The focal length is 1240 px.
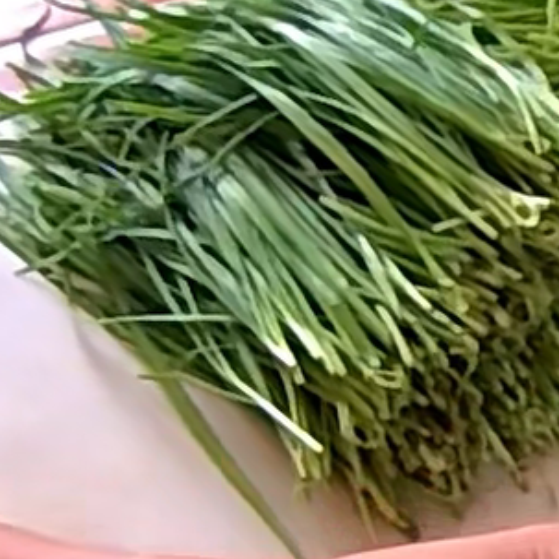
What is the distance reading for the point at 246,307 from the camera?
502mm

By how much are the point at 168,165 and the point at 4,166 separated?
106mm

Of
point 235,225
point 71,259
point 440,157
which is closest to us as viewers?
point 440,157

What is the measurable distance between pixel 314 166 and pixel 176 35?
122 millimetres

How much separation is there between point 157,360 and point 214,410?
41 millimetres

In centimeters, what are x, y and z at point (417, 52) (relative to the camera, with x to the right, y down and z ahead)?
(5.9, -9.7, 52.3)

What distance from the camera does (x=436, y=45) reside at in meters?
0.527

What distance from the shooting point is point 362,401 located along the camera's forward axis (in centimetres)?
45.6

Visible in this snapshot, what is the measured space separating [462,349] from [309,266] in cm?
7.3

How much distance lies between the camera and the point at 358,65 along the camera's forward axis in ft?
1.738

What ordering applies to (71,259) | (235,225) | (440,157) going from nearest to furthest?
(440,157) < (235,225) < (71,259)

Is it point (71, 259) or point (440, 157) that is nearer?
point (440, 157)

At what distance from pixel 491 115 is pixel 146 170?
18.1cm

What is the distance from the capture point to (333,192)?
515 millimetres

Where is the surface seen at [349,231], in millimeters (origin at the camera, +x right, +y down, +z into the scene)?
(28, -19, 497)

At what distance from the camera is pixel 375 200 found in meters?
0.501

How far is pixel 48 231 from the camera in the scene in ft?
1.938

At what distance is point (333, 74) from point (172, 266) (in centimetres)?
10.8

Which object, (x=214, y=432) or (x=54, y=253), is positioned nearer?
(x=214, y=432)

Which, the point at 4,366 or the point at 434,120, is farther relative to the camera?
the point at 4,366

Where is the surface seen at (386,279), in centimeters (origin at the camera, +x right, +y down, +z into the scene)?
(4.1, 0.0, 47.4)

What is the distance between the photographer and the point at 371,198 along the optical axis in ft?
1.647

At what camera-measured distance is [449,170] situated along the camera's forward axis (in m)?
0.475
